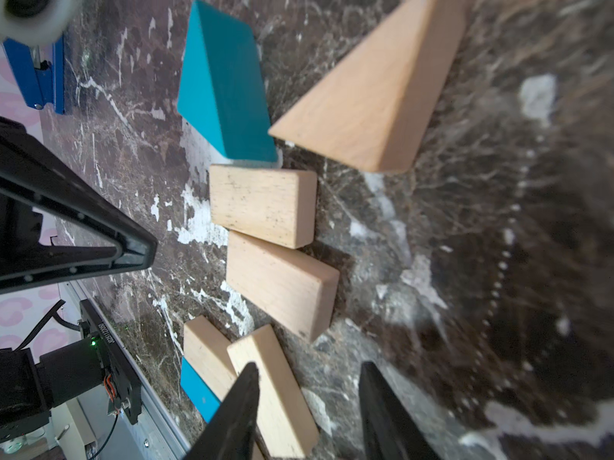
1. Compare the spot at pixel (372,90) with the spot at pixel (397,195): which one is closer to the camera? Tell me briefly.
Closer: the spot at pixel (372,90)
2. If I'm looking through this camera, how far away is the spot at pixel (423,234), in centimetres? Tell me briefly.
Estimated at 8.8 cm.
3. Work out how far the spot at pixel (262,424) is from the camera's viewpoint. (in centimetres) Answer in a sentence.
Its depth is about 13.9 cm.
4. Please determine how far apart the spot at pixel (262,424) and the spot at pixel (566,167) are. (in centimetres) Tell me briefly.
roughly 16.1 cm
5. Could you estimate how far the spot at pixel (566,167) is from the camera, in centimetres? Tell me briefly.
Maybe 6.5 cm.
